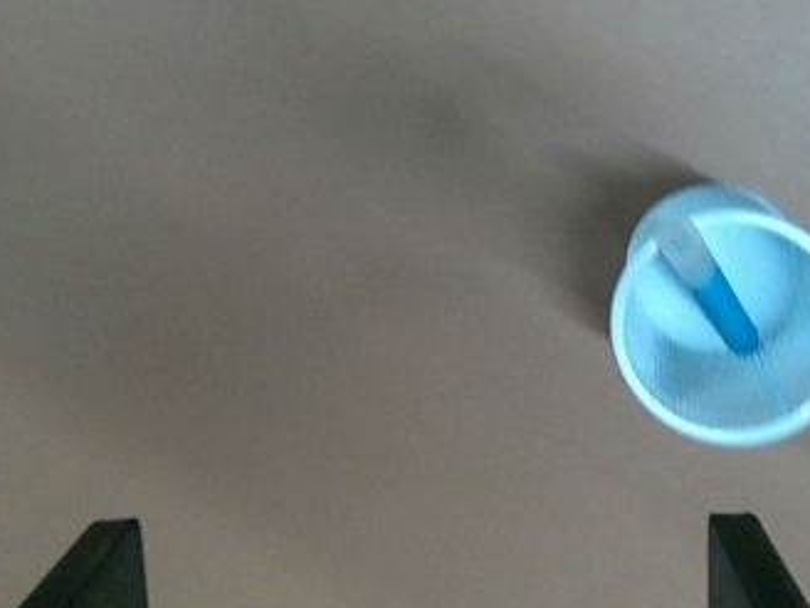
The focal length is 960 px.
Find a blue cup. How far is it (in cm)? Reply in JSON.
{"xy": [771, 295], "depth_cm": 43.8}
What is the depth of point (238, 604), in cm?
52.5
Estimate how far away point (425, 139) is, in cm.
46.5
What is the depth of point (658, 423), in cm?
46.7
